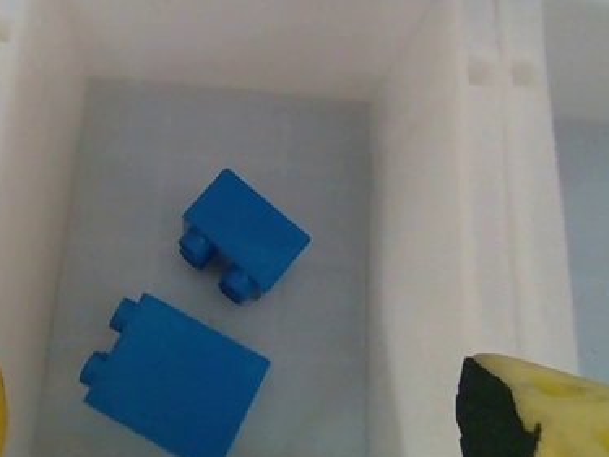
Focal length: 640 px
the blue lego at (177, 381), width
Use centimeters.
About 3.7 cm
How far away from the viewer does the blue lego at (177, 381) sit in centimeters?
About 16.4 cm
